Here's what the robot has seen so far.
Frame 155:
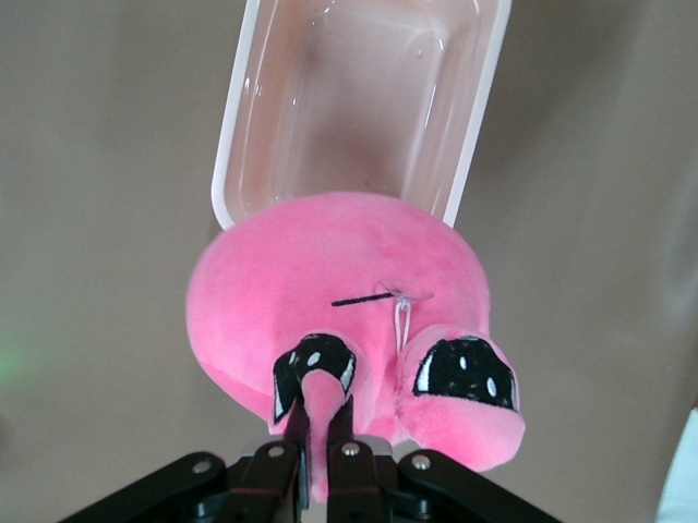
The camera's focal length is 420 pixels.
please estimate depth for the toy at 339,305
about 20.0 cm
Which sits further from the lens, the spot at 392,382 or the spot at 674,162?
the spot at 674,162
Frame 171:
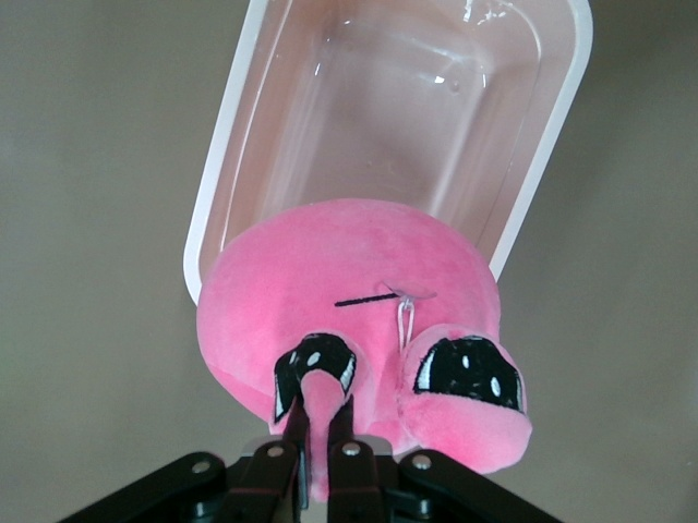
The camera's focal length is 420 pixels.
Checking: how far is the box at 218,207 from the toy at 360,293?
about 16.9 cm
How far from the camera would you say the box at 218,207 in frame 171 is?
about 32.0 cm
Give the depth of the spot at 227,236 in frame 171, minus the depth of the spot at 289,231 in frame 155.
14.5 cm
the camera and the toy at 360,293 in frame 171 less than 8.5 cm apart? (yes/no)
no
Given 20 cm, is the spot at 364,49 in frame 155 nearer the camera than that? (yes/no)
no
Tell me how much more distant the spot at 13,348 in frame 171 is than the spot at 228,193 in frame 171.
about 13.6 cm
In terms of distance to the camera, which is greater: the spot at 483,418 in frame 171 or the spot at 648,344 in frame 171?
the spot at 648,344 in frame 171
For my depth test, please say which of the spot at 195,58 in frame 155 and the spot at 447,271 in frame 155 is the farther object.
the spot at 195,58 in frame 155
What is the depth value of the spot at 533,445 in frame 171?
about 51.6 cm
